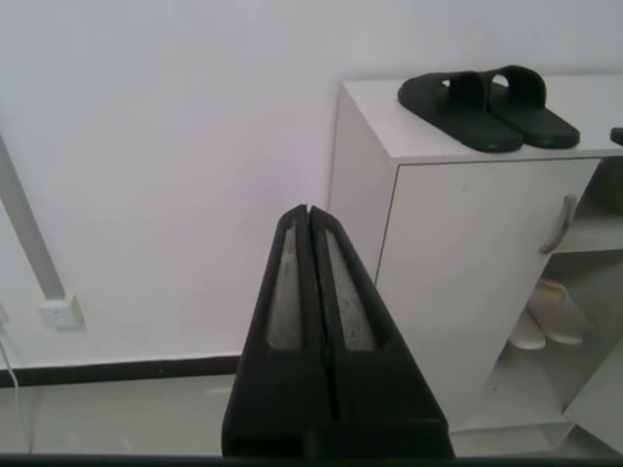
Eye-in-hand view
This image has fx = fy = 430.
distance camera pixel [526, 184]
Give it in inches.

20.2 inches

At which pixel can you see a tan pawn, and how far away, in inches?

Tan pawn not visible

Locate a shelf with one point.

[605, 234]

